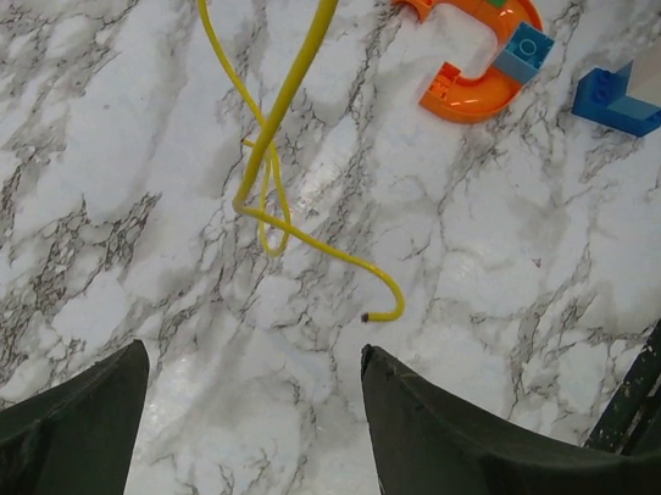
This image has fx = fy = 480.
The physical width of the blue brick near 521,60 comes out to 3.0 centimeters.
The straight-line distance between the marble near 64,155 and the blue brick near 521,60 is 35.4 centimeters.
